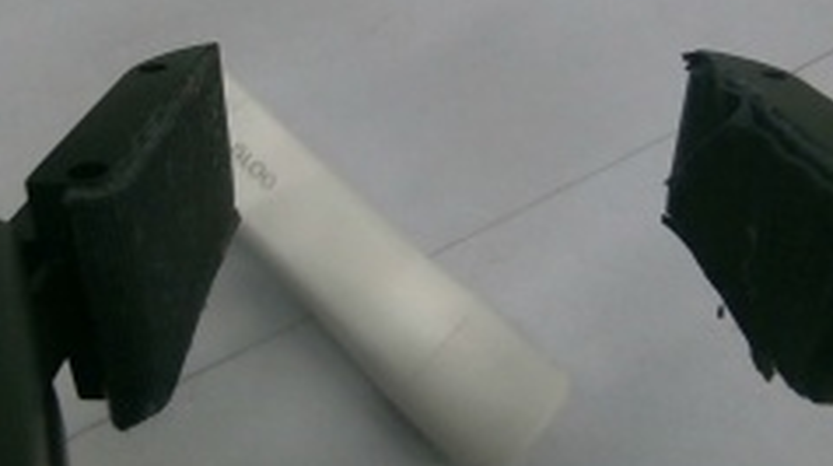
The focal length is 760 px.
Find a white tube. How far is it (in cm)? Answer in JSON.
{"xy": [470, 383], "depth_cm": 12.5}
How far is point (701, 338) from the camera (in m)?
0.152
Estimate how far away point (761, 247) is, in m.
0.091
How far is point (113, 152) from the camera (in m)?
0.081
